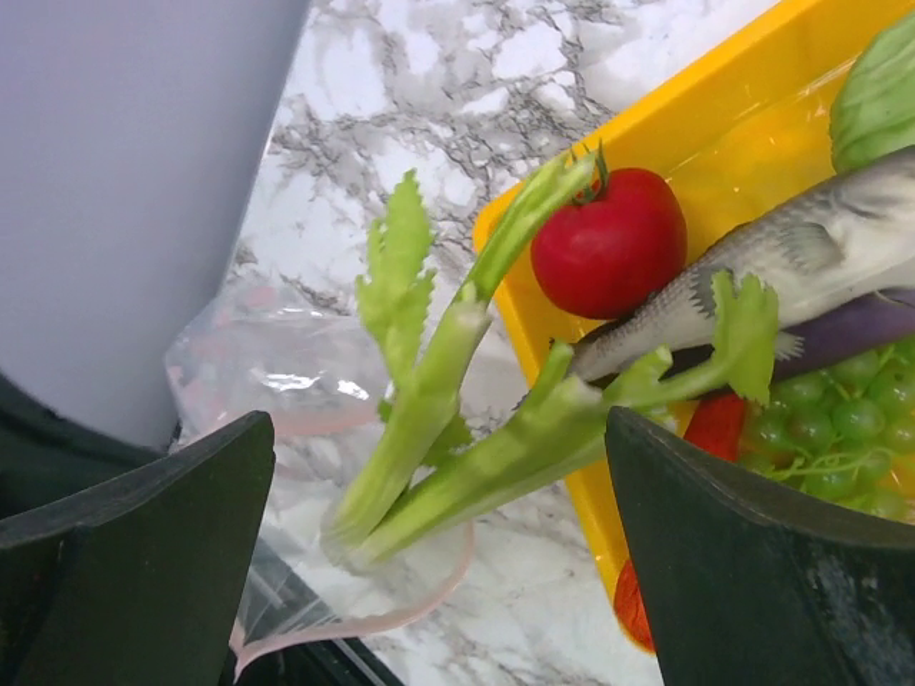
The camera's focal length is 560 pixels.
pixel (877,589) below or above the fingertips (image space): below
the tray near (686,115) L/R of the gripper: right
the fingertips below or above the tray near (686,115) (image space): below
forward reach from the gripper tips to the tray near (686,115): 0.19 m
